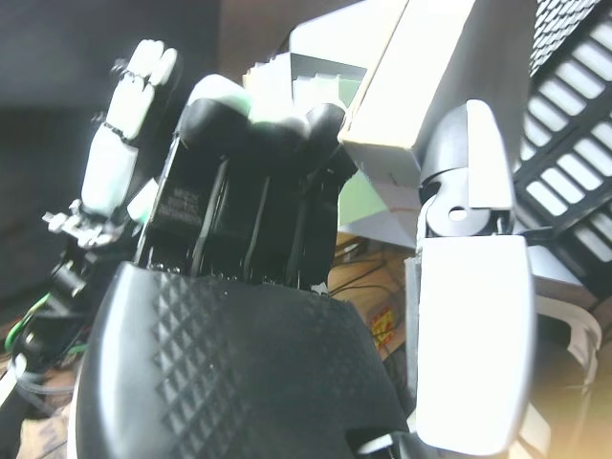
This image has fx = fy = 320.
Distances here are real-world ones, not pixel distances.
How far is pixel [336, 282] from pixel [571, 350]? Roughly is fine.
I get 23 in.
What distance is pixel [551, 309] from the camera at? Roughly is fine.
I'd estimate 33 in.
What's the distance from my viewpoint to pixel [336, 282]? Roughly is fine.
34 in or so.
